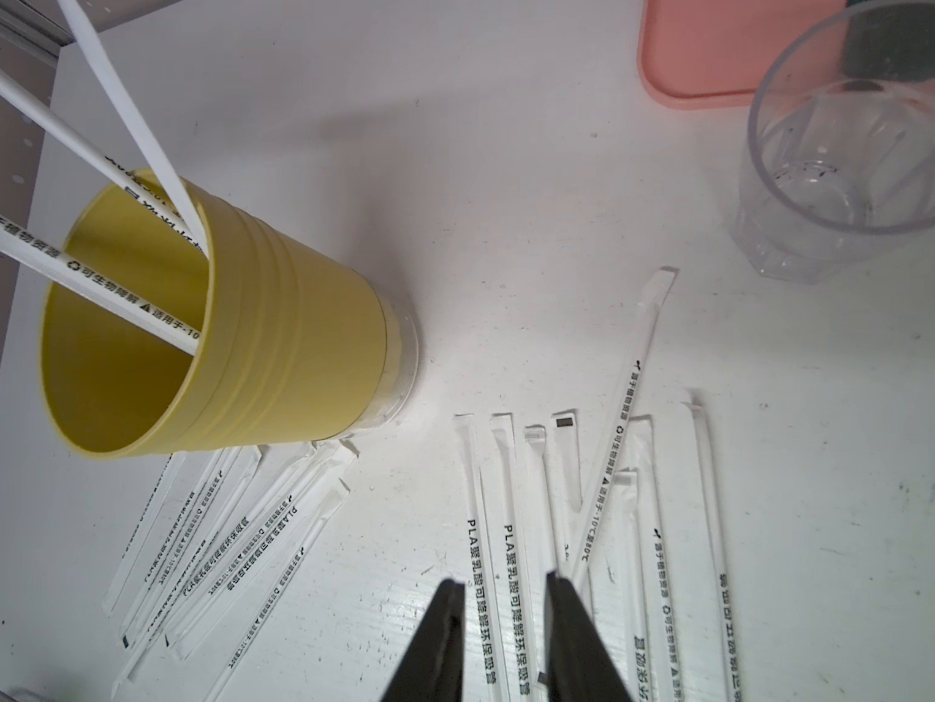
Q1. Measuring x from the photo's centre, increasing to the left, is the gripped straw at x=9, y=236's horizontal error negative or positive?
A1. positive

Q2. Seen from the camera, does reaching the gripped straw from its right put the hand between the pale yellow cylindrical plastic cup and the gripped straw?
A2. yes

Q3. Suppose someone pokes the pale yellow cylindrical plastic cup so it slides left in the picture; does it go toward the centre or away from the centre of the frame?
A3. away from the centre

